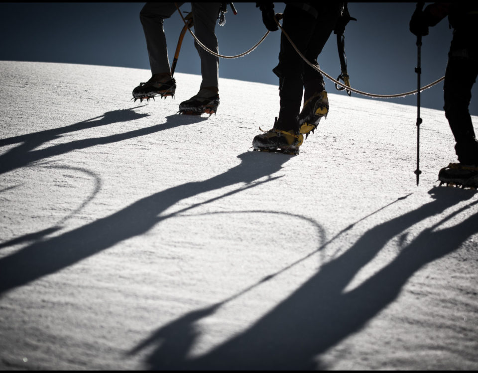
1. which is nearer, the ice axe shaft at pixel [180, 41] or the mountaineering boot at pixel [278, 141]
The mountaineering boot, I think.
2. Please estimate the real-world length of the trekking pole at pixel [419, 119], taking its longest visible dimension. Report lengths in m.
I'd guess 0.947 metres.
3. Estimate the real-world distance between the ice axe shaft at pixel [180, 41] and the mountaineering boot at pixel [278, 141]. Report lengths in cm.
That's roughly 162.1 centimetres.
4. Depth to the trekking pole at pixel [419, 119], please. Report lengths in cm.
257.5 centimetres, roughly.
